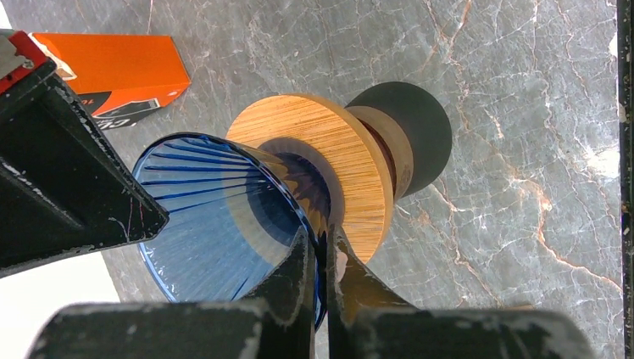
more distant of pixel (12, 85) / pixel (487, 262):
pixel (487, 262)
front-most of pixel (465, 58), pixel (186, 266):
pixel (186, 266)
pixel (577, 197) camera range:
24.7 centimeters
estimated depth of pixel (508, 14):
23.7 centimeters
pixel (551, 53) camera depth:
23.1 centimeters
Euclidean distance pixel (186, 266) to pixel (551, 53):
25.2 centimeters
